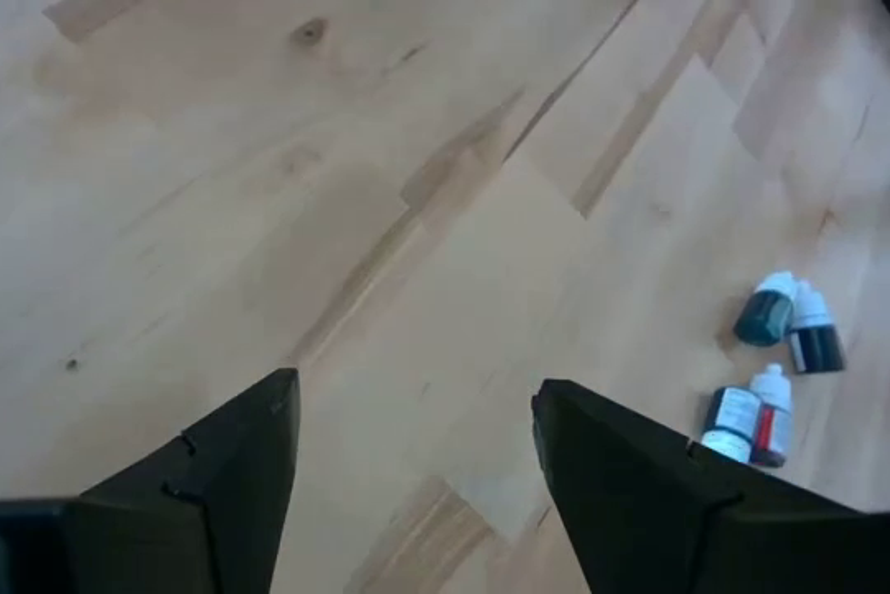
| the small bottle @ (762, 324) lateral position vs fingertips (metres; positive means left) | -0.171 |
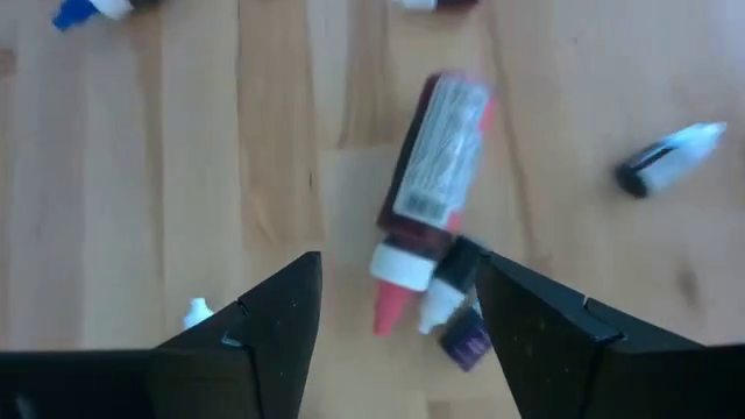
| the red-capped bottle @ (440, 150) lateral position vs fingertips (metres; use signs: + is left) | -0.019 |
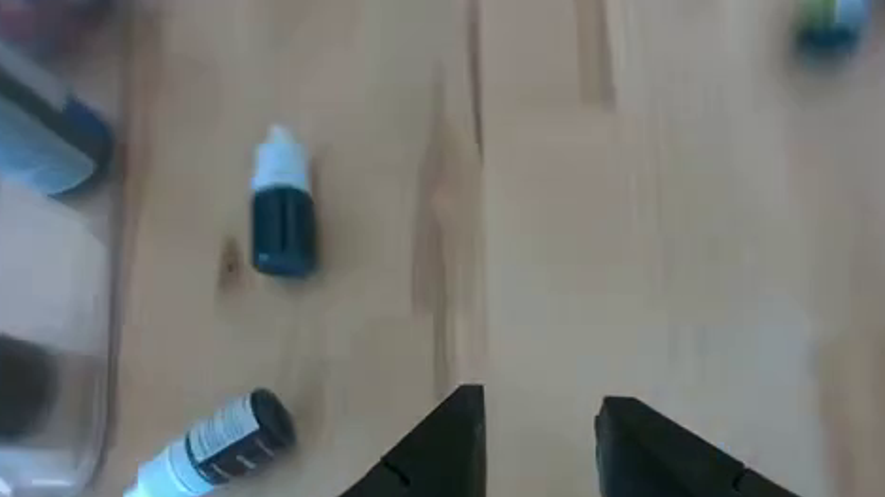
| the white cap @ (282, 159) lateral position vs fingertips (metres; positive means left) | 0.076 |
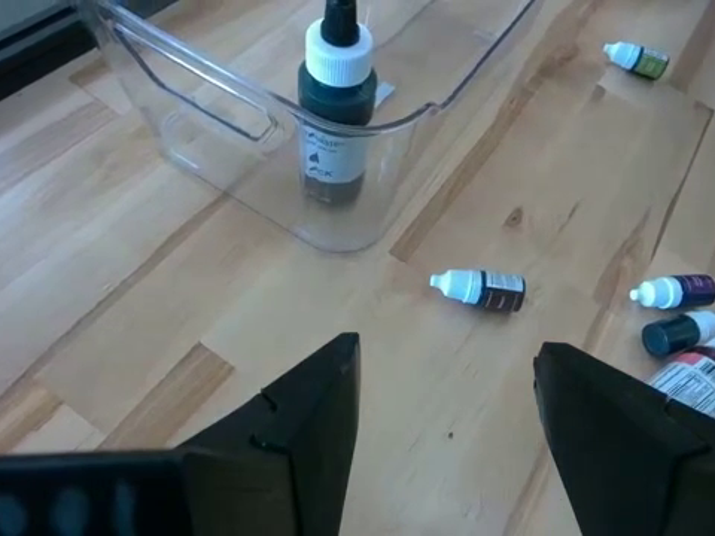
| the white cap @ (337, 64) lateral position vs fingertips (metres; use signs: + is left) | 0.039 |
